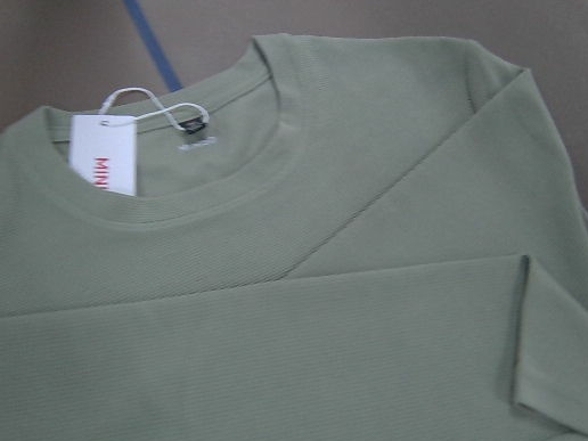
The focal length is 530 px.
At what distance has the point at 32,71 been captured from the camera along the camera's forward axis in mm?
367

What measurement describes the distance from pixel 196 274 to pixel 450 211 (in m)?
0.18

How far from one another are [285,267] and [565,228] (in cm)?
20.3

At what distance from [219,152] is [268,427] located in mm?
182

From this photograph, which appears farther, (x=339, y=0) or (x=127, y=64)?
(x=339, y=0)

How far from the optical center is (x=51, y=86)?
36.5 centimetres

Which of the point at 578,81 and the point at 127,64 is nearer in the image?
the point at 127,64

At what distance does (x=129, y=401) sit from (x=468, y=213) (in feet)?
0.83

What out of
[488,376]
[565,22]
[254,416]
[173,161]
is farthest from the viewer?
[565,22]

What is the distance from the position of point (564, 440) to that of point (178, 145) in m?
0.31

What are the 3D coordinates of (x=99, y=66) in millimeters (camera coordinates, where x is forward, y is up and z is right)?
(377, 109, -138)

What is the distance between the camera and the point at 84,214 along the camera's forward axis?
332mm

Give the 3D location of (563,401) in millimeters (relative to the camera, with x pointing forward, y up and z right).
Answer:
(330, -114, 169)

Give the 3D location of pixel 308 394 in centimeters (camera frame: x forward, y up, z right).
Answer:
(30.9, -10.2, 0.8)

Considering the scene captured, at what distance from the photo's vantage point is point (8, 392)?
0.29 m

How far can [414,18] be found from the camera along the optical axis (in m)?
0.44

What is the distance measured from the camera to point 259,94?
38.9 centimetres

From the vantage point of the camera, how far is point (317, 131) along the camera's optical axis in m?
0.39

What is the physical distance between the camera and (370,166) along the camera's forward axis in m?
0.38

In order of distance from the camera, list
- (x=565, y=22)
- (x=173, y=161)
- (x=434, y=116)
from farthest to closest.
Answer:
(x=565, y=22)
(x=434, y=116)
(x=173, y=161)

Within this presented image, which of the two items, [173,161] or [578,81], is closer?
[173,161]

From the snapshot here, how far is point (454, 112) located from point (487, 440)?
23.7cm

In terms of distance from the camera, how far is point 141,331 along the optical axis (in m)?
0.31
